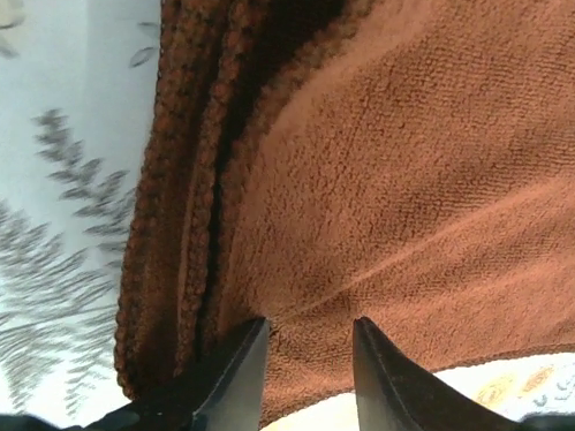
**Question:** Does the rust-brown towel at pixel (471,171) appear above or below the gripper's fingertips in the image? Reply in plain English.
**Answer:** In the image, the rust-brown towel at pixel (471,171) is above the gripper's fingertips.

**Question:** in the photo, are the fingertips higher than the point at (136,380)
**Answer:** Yes.

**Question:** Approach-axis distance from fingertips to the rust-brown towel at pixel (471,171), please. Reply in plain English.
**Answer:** Roughly 0.034 m.

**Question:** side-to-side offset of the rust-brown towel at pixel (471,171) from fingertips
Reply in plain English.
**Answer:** 0.048 m to the right or so.

